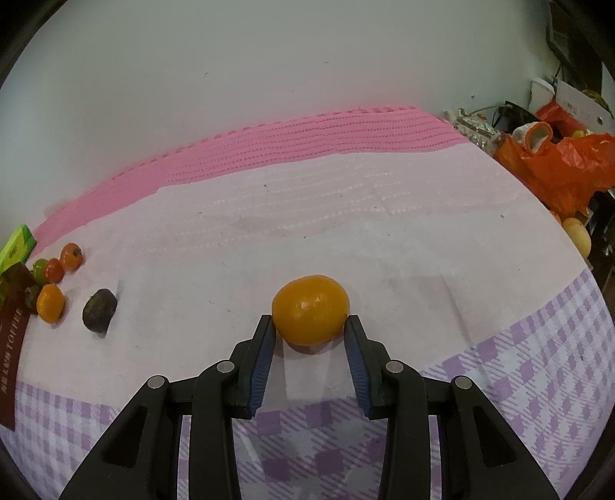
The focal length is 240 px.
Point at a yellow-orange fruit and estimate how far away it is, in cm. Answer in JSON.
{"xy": [310, 314], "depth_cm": 10.5}
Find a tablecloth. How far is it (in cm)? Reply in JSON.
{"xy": [346, 215], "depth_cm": 18.8}
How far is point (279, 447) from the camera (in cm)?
8.7
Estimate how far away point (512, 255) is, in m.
0.15
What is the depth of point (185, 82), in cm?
25.9
